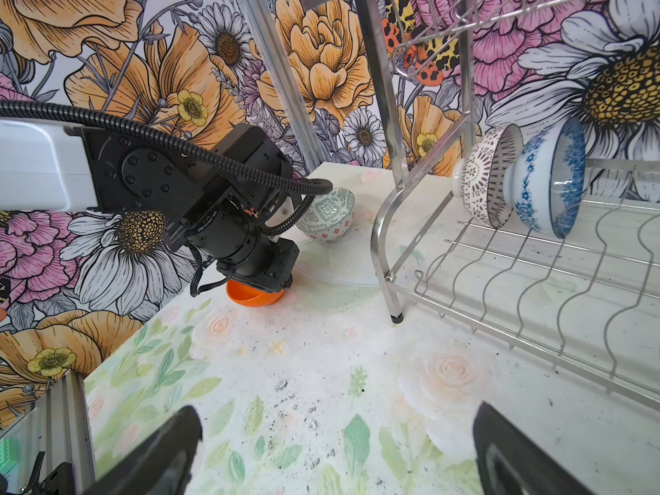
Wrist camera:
The separation between the fingertips and the blue floral bowl at (545, 177) measures 0.293 m.
The side offset from the fingertips to the dish rack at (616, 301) works out to 0.306 m to the right.
The plain orange bowl at (248, 296) sits 0.387 m from the gripper's fingertips.
In the gripper's forward direction, the gap from the tips to the dish rack measures 0.183 m.
